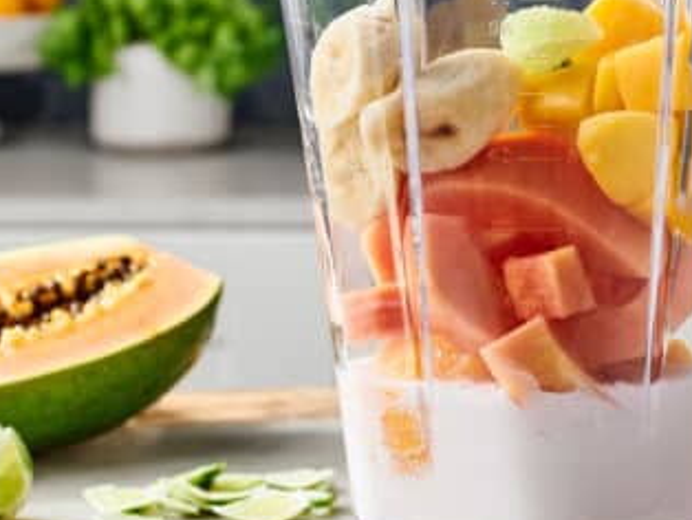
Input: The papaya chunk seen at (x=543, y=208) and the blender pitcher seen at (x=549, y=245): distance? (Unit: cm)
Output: 1.1 centimeters
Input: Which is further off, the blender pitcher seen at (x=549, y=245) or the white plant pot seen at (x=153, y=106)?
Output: the white plant pot
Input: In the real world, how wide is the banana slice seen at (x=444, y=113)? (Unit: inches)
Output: 1.2 inches
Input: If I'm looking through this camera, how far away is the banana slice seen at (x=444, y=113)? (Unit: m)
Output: 1.034 meters
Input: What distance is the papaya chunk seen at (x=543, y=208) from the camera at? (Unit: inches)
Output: 40.5 inches
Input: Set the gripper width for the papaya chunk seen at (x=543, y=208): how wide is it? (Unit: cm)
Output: 3.5 centimeters
